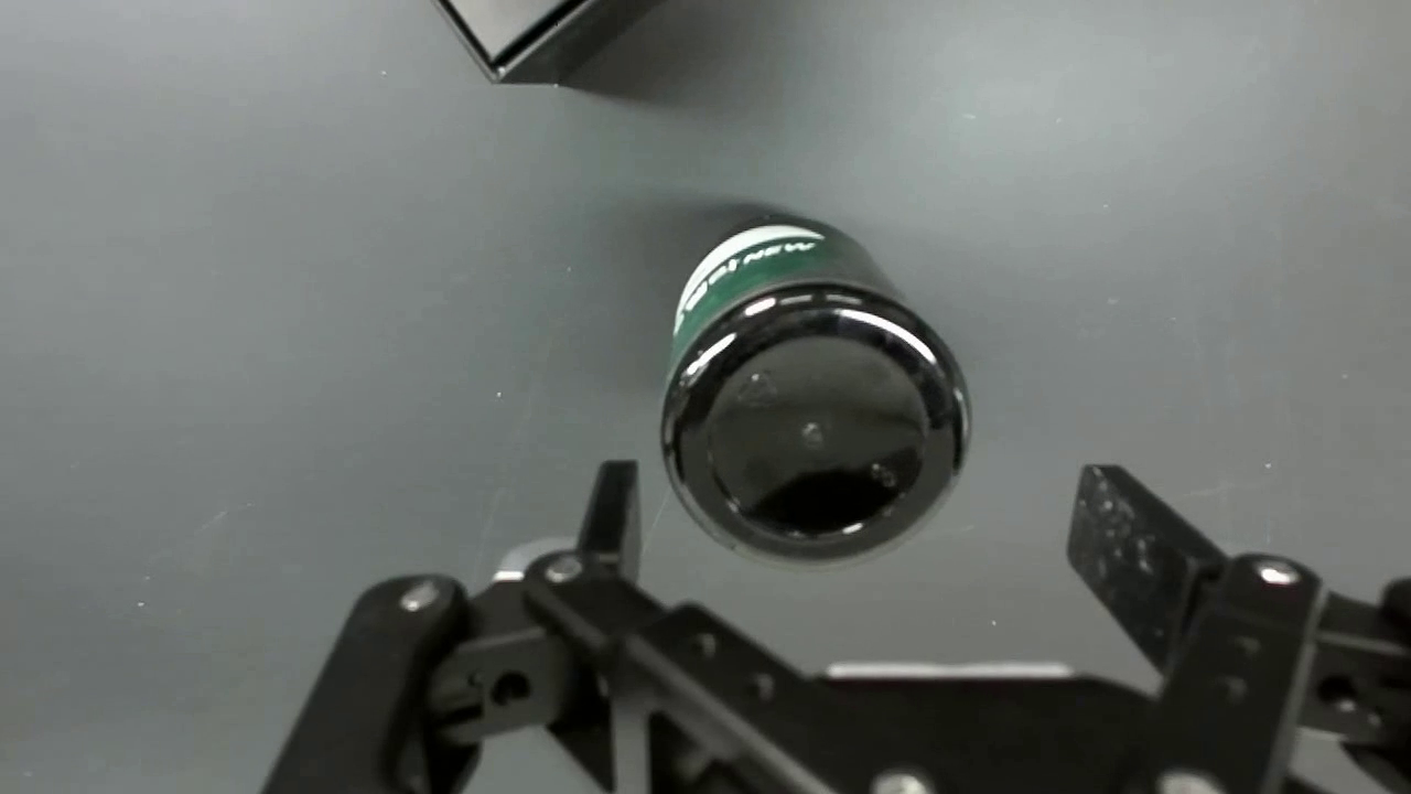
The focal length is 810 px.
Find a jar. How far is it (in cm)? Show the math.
Location: (816, 424)
Edge pixels: (684, 501), (906, 307)
Apparent span = √((906 − 684)² + (501 − 307)²) = 295 px
Actual span ≈ 6.1 cm
Depth = focal length × actual span ÷ apparent span = 810 × 6.1 ÷ 295 = 16.7 cm
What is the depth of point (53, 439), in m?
0.29
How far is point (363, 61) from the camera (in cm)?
24.8
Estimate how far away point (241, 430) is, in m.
0.29
